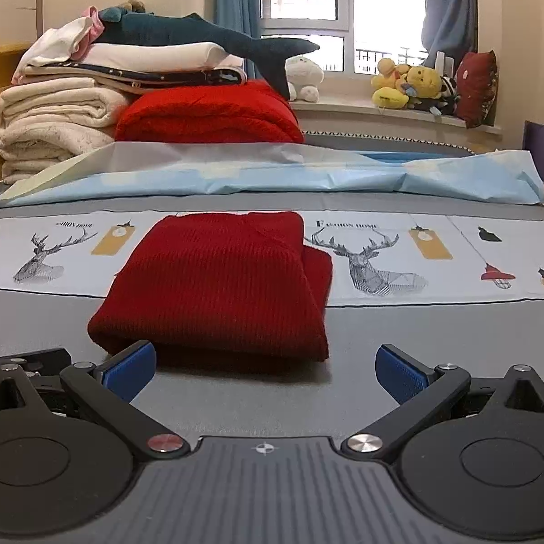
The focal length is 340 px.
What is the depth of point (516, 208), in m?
0.772
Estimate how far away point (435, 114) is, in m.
1.318
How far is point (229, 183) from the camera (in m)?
0.867
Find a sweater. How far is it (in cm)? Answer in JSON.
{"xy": [220, 283], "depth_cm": 37.7}
